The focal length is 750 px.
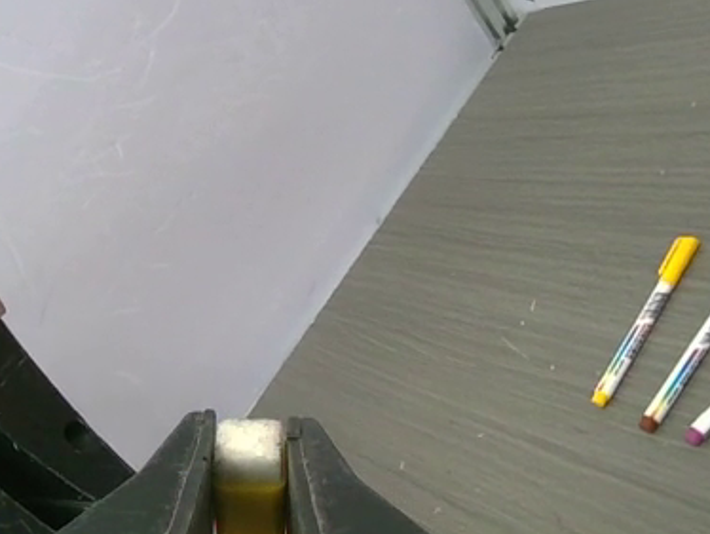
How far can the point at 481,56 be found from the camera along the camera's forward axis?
3.098ft

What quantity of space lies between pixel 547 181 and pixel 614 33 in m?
0.186

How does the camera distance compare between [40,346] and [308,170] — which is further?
[308,170]

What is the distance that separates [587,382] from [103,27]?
51.6 centimetres

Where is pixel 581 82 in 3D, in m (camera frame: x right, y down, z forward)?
(0.210, -0.171, 0.752)

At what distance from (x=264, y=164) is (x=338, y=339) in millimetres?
213

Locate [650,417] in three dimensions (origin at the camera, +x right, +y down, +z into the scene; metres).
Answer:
(0.183, 0.095, 0.483)

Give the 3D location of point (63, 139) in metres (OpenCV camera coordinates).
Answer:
(-0.268, -0.118, 0.673)

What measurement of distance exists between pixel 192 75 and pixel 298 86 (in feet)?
0.414

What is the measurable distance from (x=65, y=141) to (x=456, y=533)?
0.479 metres

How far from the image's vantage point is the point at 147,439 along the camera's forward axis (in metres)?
0.759

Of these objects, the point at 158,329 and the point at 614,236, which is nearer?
the point at 614,236

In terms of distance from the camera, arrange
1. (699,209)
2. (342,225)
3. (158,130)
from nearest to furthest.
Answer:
(699,209)
(158,130)
(342,225)

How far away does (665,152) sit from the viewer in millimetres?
630

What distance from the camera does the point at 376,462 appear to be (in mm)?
601

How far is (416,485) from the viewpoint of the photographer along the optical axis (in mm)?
563

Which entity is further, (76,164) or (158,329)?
(158,329)

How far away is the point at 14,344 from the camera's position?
0.172 metres

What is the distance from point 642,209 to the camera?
606mm

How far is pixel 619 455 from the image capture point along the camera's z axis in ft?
1.595

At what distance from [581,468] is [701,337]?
0.112 m

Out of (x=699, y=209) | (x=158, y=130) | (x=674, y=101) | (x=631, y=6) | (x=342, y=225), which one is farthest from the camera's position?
(x=342, y=225)

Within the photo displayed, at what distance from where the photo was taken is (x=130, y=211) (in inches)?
28.37
